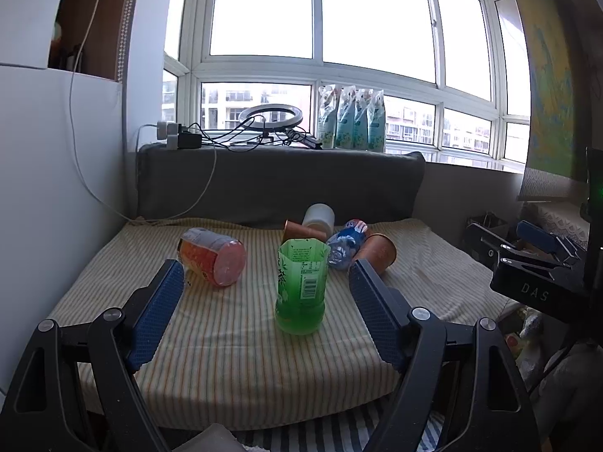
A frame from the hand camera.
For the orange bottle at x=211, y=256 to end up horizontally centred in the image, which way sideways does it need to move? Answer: right
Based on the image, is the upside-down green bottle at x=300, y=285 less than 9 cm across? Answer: Yep
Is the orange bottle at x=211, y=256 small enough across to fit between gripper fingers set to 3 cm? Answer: Nope
